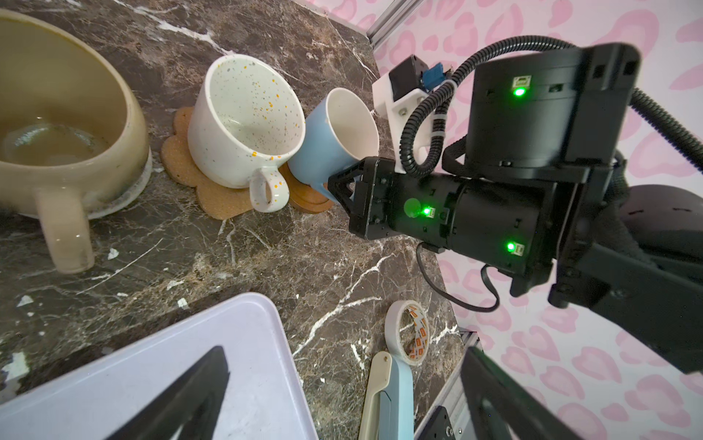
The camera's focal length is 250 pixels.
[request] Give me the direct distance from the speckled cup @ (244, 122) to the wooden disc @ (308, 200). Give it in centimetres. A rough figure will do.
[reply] 12cm
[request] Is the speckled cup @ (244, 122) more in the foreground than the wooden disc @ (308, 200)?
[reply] Yes
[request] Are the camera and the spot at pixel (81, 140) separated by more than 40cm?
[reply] No
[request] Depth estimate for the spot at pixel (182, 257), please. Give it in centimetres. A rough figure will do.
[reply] 24cm
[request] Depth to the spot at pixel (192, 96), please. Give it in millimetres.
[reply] 280mm
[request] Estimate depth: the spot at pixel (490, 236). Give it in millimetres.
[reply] 159mm
